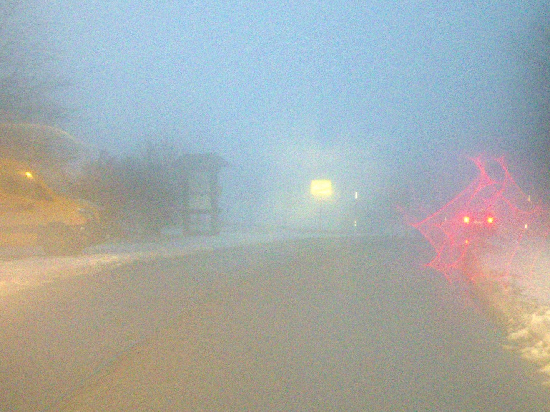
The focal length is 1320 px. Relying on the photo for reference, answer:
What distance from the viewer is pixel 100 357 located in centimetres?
1168

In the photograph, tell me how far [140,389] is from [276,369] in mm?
1450

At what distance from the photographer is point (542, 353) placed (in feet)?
39.0

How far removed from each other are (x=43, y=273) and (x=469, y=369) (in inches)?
508

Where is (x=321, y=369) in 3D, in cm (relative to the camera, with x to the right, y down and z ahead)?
(39, 134, 1092)

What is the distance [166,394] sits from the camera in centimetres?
953

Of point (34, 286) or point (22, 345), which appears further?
point (34, 286)

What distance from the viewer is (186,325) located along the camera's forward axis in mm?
13933

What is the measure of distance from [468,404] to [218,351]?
3.45 metres

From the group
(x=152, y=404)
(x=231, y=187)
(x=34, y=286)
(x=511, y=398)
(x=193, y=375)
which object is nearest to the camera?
(x=152, y=404)

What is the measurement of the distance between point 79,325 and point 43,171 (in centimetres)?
1681

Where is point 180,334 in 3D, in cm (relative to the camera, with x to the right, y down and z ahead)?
(-96, 130, 1343)

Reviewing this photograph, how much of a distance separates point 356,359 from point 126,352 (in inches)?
80.8

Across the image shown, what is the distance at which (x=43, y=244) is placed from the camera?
29.9m

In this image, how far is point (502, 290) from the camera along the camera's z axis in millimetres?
17973

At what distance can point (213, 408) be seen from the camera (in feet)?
29.7

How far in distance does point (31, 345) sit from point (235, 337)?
6.74ft

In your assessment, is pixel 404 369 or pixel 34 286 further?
pixel 34 286

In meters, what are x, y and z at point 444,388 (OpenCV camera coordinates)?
(1.30, 1.39, 10.06)

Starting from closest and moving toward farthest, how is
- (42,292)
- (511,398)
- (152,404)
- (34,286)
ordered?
1. (152,404)
2. (511,398)
3. (42,292)
4. (34,286)

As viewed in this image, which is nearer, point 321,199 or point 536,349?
point 536,349

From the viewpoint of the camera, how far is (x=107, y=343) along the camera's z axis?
41.1 ft

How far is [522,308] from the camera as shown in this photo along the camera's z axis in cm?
1536
